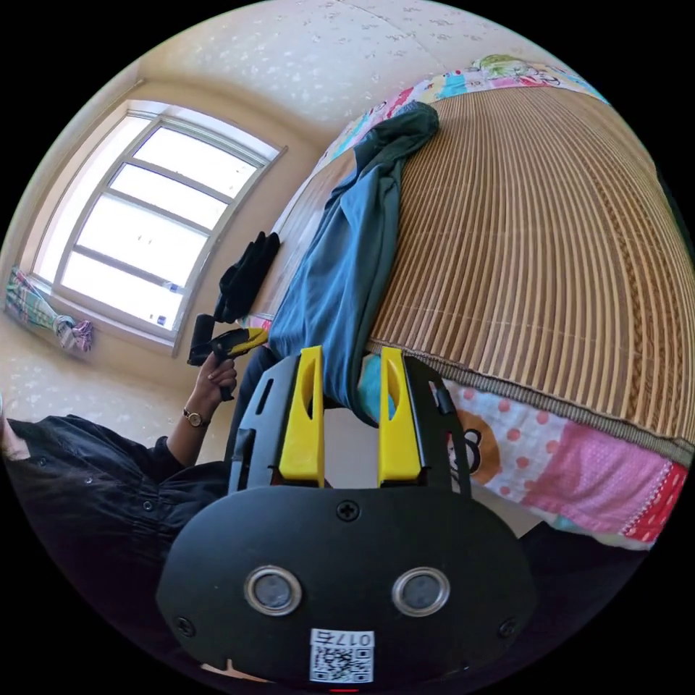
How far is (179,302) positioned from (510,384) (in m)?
1.782

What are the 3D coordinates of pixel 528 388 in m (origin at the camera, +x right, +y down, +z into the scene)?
(0.104, 0.019, 0.088)

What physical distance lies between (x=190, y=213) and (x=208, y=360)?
5.361ft

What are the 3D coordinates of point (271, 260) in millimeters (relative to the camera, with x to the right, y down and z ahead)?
(-287, -353, 684)

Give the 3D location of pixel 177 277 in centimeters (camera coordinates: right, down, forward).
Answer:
(-129.5, -58.1, 115.2)

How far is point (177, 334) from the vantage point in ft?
3.738

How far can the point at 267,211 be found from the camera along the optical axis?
1.257 m

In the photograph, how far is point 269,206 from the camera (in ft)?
4.109

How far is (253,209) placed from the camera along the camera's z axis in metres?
1.199

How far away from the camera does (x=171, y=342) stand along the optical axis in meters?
1.157

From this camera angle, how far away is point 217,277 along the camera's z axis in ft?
3.990

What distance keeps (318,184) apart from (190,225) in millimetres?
1207

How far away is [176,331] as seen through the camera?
1.171 m

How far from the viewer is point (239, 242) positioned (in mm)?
1228

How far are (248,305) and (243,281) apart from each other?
88 mm

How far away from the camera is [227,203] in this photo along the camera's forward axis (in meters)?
1.186
